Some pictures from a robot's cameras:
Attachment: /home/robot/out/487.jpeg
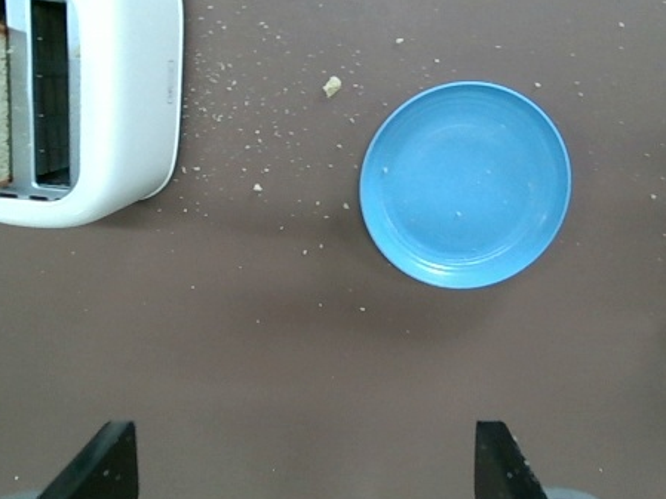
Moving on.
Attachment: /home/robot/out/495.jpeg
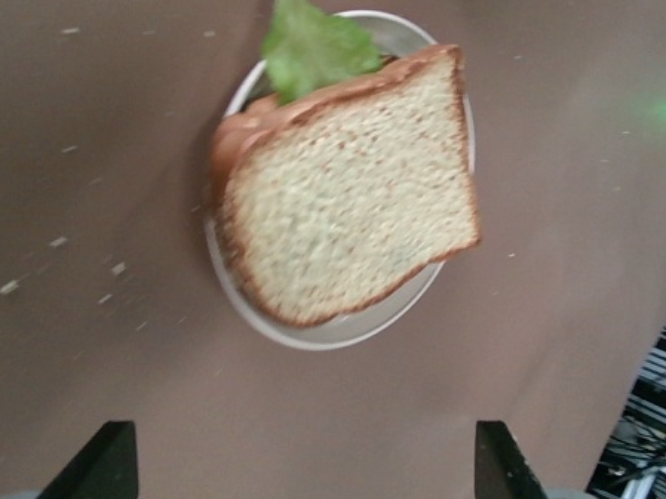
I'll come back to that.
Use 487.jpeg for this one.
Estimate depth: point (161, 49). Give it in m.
0.466m.
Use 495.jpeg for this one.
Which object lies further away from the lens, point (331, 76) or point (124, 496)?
Point (331, 76).
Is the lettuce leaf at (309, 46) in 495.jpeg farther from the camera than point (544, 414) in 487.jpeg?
No.
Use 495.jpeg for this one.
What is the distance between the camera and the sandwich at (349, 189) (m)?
0.289m.
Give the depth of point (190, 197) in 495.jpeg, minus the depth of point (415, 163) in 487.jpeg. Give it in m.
-0.247m.
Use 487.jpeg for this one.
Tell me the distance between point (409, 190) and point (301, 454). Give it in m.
0.320m.
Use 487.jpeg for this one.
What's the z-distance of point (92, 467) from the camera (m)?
0.129m.
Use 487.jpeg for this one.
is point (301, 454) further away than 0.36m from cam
Yes.
